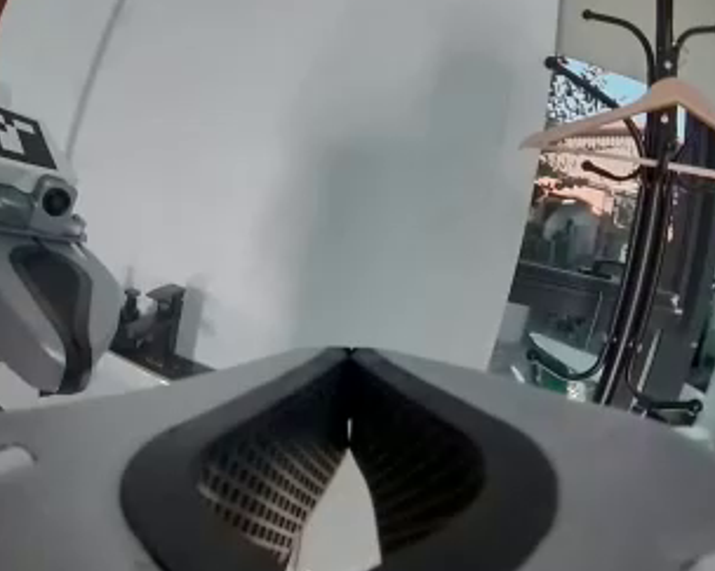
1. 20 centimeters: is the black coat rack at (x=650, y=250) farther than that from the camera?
Yes.
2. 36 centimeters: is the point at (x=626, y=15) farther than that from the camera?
Yes.
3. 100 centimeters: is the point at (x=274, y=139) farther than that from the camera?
No.
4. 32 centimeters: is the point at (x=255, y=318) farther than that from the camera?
Yes.
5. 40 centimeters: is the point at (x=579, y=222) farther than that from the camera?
Yes.
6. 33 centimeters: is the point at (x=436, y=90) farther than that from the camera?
Yes.
